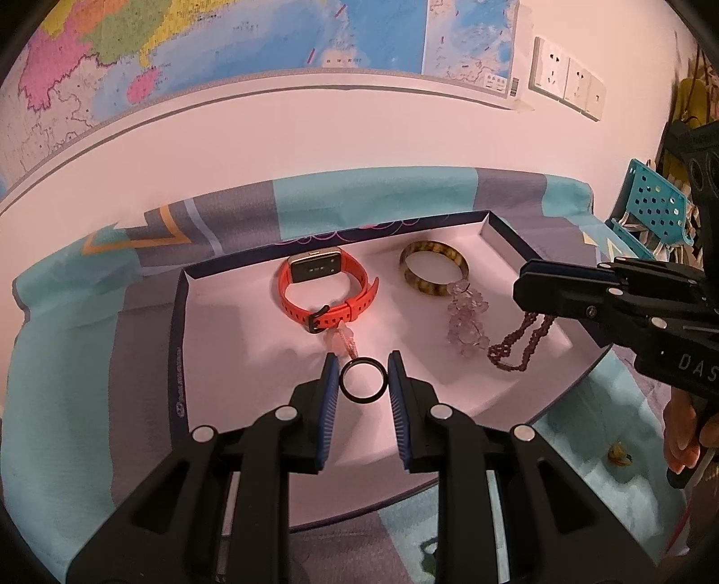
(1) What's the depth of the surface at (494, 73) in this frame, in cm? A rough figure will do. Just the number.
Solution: 23
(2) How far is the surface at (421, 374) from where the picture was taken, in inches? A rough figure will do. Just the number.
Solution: 7
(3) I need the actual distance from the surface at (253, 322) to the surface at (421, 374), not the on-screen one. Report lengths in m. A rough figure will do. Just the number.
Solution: 0.12
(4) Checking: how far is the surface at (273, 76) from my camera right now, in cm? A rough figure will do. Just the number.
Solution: 19
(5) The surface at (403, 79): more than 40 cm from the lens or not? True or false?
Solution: false
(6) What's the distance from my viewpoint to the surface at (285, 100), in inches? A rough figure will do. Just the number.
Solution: 8
